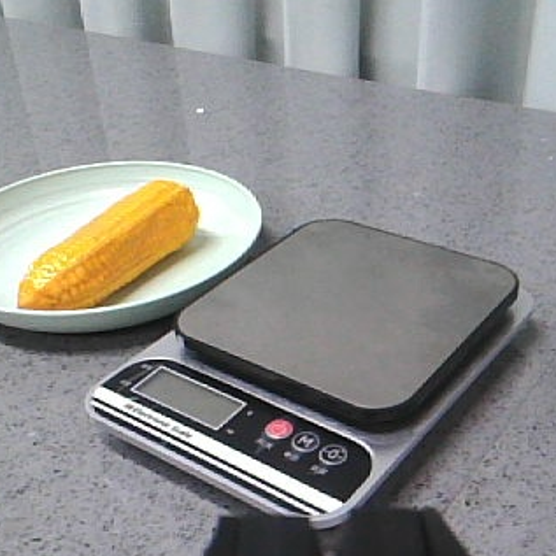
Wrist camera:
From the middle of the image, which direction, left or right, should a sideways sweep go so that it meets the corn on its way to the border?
Left
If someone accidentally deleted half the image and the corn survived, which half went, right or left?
Right
